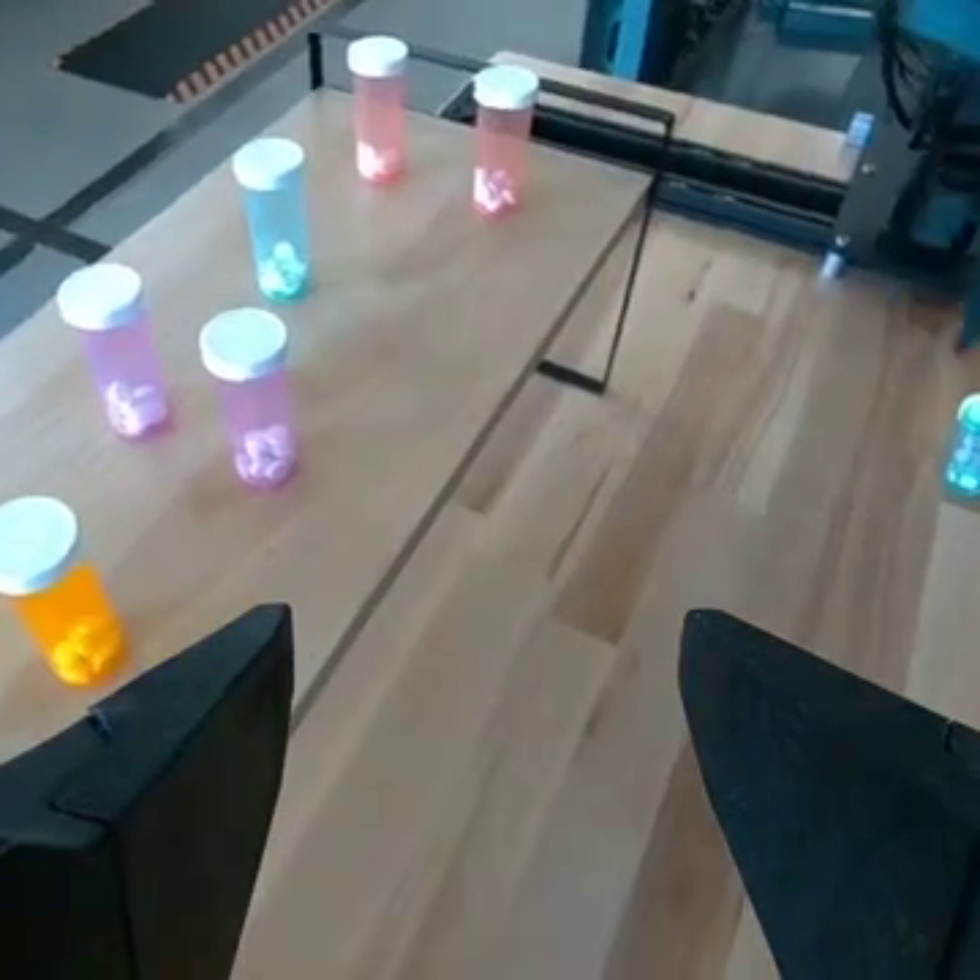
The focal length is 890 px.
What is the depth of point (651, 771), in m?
0.399
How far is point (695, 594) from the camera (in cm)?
45.8
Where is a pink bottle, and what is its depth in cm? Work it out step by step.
Position in the image: (246, 330)
Edges: (221, 401), (288, 395)
Apparent size = sqrt((288 - 221)^2 + (401 - 395)^2) = 67 px
Physical size: about 2.2 cm
Distance from the camera = focal length * physical size / apparent size = 890 * 2.2 / 67 = 29.2 cm
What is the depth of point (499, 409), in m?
0.337
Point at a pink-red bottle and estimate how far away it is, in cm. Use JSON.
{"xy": [102, 298], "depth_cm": 28.5}
